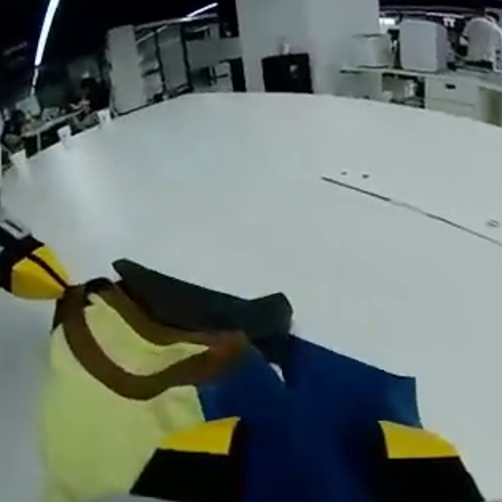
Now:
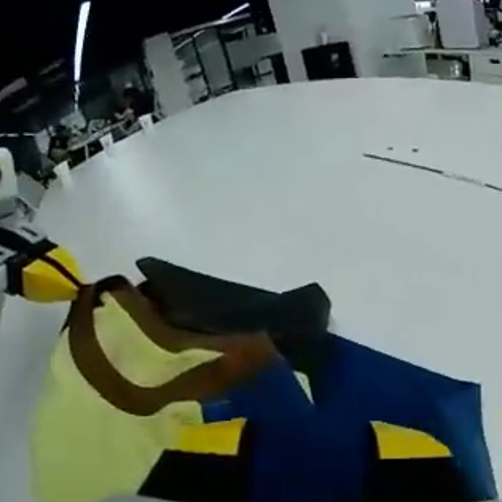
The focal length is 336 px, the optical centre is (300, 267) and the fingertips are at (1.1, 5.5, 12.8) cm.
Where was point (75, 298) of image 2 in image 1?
[61, 297]
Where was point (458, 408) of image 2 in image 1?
[398, 398]
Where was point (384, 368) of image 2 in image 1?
[337, 363]
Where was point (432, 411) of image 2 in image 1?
[377, 397]
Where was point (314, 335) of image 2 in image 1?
[279, 336]
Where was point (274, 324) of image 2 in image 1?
[248, 325]
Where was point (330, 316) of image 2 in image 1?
[292, 320]
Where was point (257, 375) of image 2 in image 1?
[239, 365]
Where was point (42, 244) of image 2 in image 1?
[27, 241]
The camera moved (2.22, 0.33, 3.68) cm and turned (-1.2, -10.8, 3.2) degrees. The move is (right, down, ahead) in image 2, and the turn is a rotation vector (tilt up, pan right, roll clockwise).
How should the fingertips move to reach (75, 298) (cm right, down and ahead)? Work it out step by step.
In image 1: (61, 297)
Lens distortion: too large to triangulate
Depth by eye ≈ 20.0 cm
Right of the camera ≈ -16.0 cm
Down from the camera ≈ 2.2 cm
Offset = (right, down, depth) − fingertips = (-16.0, 2.2, 20.0) − (1.1, 5.5, 12.8) = (-17.1, -3.3, 7.2) cm
If I closed now, would that point be between the fingertips? no
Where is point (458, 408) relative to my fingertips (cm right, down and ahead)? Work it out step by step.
In image 1: (398, 398)
Lens distortion: too large to triangulate
Depth by eye ≈ 13.8 cm
Right of the camera ≈ 7.5 cm
Down from the camera ≈ 6.8 cm
Offset = (right, down, depth) − fingertips = (7.5, 6.8, 13.8) − (1.1, 5.5, 12.8) = (6.4, 1.3, 1.0) cm
If I closed now, would that point be between the fingertips? no
